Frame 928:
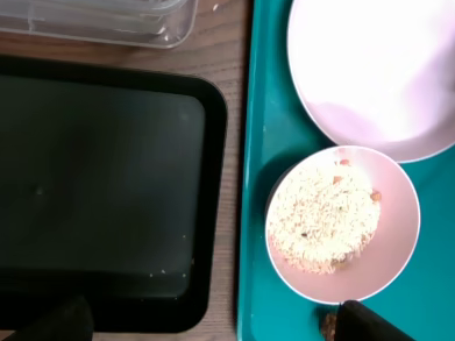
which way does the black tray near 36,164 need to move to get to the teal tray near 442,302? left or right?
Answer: right
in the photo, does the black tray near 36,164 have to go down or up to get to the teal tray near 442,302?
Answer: down
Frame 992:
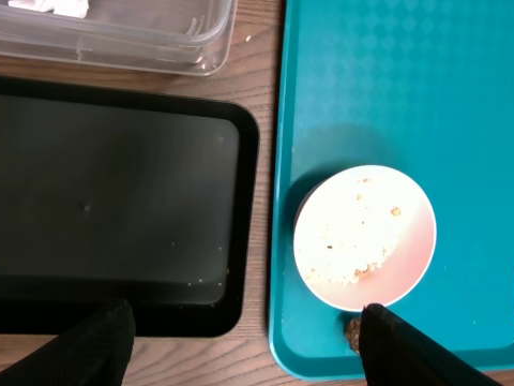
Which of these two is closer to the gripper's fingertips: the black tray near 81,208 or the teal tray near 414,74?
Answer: the black tray
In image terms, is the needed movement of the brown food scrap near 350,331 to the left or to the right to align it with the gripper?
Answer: left
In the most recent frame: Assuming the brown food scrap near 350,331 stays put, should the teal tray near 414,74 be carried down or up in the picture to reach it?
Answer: down
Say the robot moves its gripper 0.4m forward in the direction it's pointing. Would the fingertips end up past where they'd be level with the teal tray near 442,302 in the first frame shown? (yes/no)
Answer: yes
